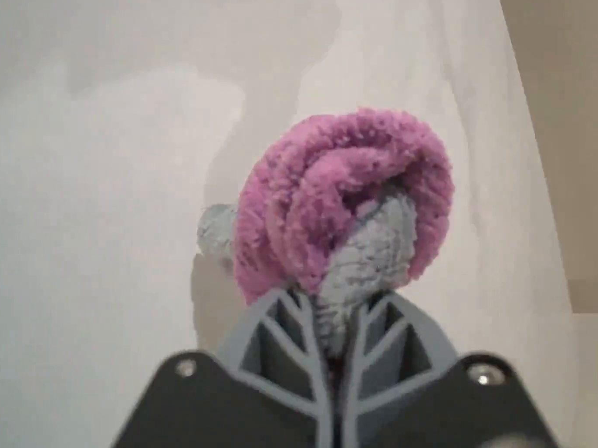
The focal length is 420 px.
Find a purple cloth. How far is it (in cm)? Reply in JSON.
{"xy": [304, 192], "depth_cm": 10.1}
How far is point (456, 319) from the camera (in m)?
0.401
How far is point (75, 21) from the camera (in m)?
0.158
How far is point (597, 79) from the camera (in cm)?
79.7
